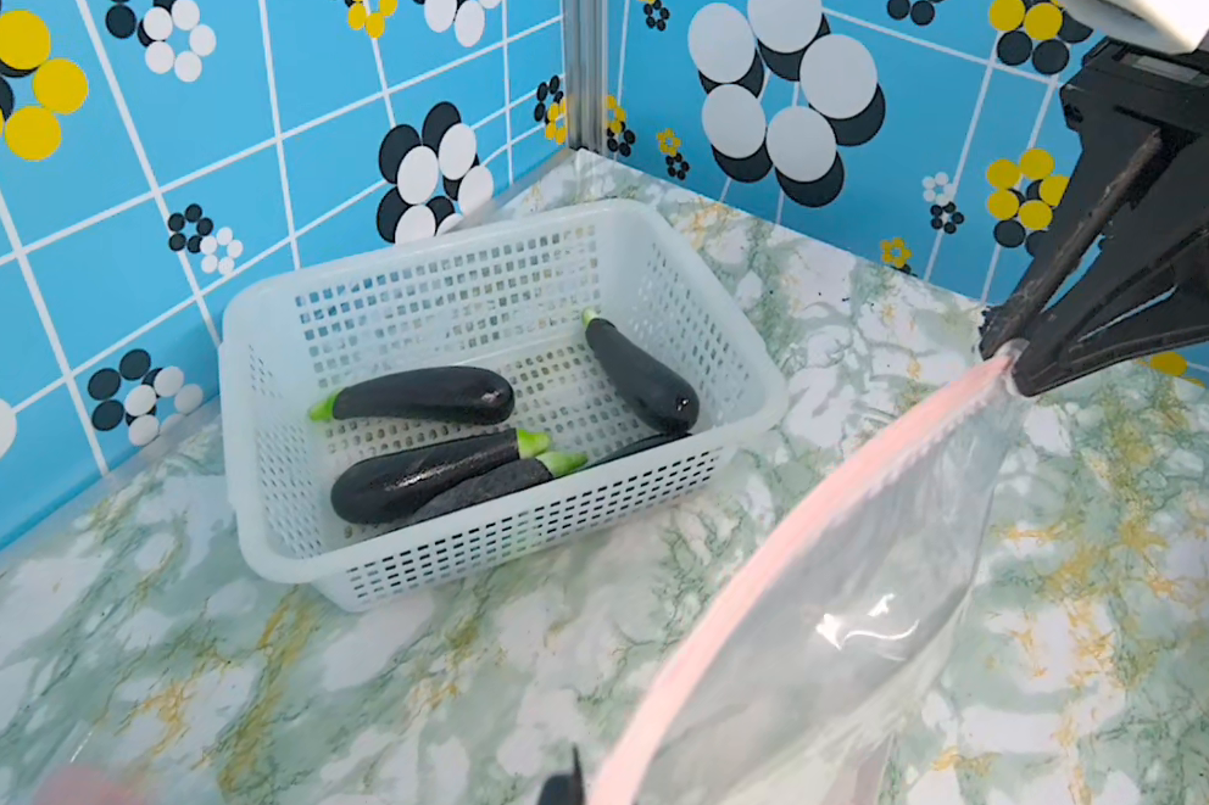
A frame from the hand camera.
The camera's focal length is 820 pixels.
The breadth of the white basket is about twenty-five centimetres.
The overall length of the white basket works out to thirty-six centimetres.
Measured from the camera, the white basket is sixty-nine centimetres away.
